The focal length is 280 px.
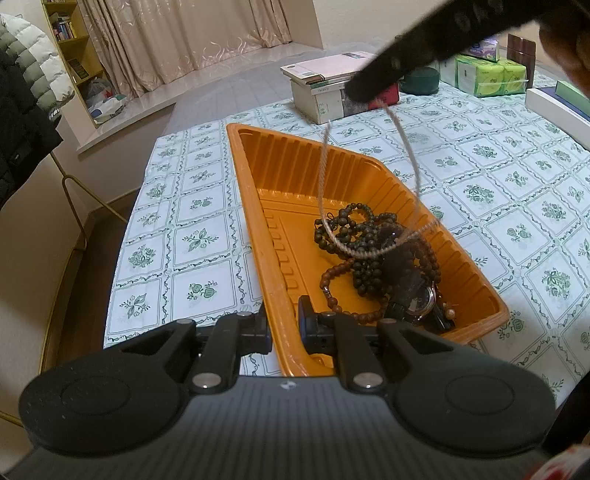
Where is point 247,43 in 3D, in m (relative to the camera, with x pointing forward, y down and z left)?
(1.639, -1.385, 0.291)

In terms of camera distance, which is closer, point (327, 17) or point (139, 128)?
point (327, 17)

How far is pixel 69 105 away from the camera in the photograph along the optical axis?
1.040 m

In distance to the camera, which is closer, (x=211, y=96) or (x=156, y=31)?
(x=211, y=96)

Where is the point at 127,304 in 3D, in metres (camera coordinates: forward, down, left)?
(0.304, 0.091, 0.208)

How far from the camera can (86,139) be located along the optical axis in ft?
3.958

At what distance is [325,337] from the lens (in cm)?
9.4

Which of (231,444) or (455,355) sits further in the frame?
(455,355)

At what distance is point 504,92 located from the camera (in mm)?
509

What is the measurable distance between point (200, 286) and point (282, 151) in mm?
180

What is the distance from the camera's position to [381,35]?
113.9 centimetres

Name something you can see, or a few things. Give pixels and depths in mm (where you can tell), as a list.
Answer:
- white box (553,107)
- thin pale beaded necklace (372,251)
- wristwatch (420,301): 200 mm
- orange tray (280,177): 298 mm
- dark green jar (420,79): 542 mm

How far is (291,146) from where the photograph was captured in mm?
286

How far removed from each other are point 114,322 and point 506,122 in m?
0.786

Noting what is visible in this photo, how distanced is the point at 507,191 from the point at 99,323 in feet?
4.479

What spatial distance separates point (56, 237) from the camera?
102.0 centimetres

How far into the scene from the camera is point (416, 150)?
1.344 ft

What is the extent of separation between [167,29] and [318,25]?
1102mm
